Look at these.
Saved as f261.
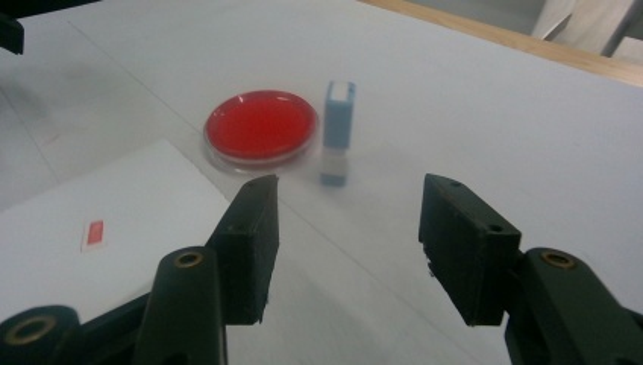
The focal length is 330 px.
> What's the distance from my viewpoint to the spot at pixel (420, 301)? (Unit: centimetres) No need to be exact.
15
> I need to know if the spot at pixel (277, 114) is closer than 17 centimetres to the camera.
nope
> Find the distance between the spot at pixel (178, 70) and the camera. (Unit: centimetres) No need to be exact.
31
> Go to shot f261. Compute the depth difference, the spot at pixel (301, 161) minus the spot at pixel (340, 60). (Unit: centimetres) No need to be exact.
-10
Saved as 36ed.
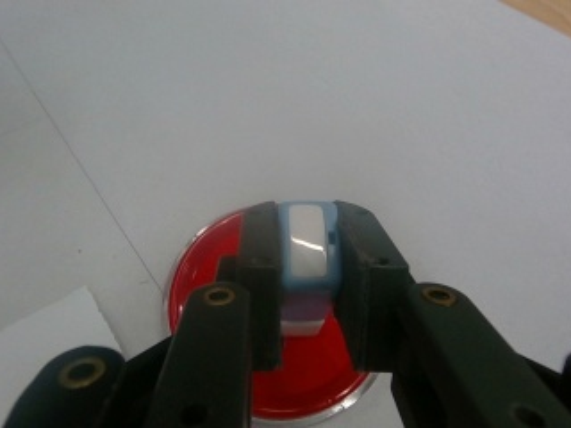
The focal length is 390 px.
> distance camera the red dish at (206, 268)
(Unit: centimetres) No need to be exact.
14
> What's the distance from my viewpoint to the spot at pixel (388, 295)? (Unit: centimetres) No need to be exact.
7
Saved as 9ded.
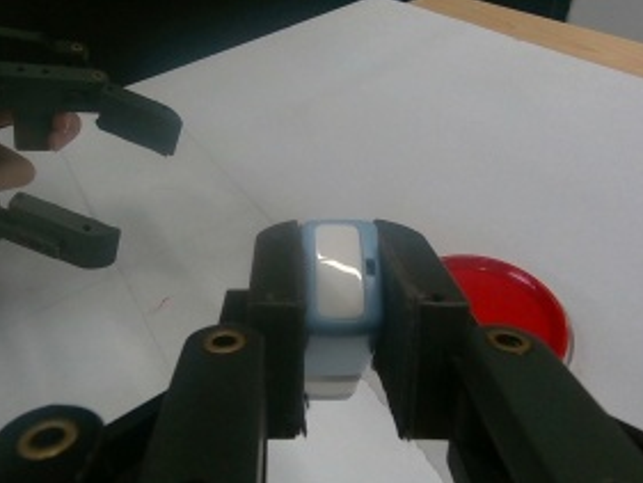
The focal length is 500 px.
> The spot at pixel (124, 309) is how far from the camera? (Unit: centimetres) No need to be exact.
26
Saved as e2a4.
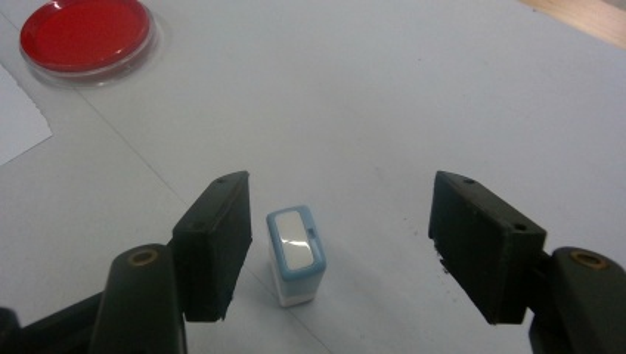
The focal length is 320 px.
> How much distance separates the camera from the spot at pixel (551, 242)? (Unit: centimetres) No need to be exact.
17
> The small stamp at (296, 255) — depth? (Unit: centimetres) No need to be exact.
10
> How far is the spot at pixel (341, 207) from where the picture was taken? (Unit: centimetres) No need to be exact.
17
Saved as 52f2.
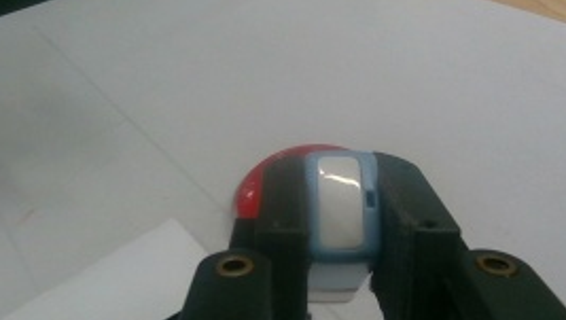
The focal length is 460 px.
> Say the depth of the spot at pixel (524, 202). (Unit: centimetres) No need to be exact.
22
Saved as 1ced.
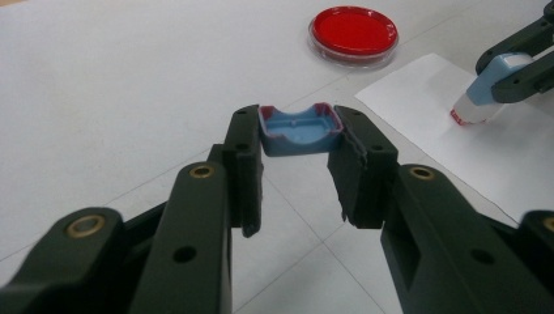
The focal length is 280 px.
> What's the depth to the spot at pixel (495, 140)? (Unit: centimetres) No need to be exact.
20
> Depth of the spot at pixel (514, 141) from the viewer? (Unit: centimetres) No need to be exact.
20
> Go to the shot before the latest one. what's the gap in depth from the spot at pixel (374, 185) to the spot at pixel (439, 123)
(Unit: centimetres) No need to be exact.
18
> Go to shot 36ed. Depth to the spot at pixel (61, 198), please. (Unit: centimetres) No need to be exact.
17
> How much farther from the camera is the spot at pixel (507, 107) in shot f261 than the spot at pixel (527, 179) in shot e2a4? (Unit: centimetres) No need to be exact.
8
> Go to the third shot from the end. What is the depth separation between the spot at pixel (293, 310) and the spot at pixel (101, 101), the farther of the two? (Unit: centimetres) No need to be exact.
5
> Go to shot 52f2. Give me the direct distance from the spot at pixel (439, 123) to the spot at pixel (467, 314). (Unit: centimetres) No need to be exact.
23
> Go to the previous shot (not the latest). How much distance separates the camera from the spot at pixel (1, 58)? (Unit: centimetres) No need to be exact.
39
